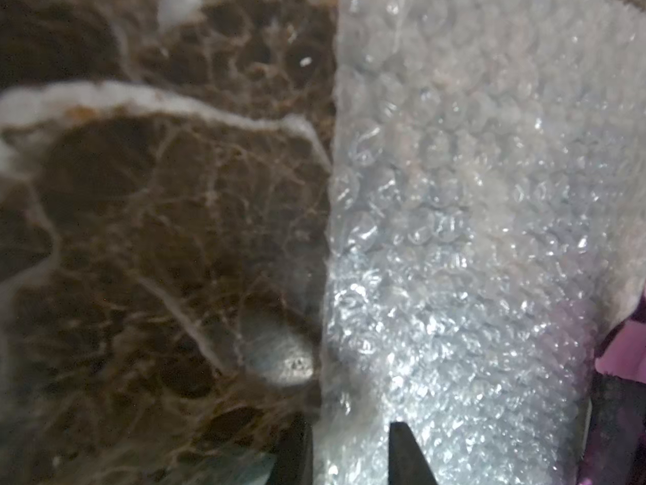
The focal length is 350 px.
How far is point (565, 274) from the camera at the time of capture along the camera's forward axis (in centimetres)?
12.8

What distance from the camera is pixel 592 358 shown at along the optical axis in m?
0.149

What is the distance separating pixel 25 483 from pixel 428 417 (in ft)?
0.346

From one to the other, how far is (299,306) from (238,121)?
4.3cm

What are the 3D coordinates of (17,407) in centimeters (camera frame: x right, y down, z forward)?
(-5.8, 3.0, 7.0)

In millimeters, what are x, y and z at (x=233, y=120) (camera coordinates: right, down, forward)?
(-18, -23, 72)

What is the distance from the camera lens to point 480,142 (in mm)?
98

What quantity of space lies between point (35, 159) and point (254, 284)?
0.044 metres

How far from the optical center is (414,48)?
8.4cm

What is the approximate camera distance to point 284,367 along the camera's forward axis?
0.090 m

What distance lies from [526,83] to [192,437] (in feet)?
0.421

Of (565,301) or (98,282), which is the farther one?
(565,301)

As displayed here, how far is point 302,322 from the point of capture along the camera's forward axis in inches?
3.50

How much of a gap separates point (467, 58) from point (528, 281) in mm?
76

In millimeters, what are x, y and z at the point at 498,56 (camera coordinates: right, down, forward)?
(49, -48, 93)

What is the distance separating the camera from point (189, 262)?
7.5cm

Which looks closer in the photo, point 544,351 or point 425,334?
point 425,334

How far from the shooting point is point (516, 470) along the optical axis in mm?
146

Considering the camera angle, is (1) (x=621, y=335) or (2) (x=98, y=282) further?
(1) (x=621, y=335)

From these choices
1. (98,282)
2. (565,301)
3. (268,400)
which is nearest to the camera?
(98,282)

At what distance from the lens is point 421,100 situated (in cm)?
8.7

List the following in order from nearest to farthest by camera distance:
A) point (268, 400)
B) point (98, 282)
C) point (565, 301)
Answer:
point (98, 282) → point (268, 400) → point (565, 301)

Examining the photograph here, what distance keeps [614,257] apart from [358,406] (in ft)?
0.418
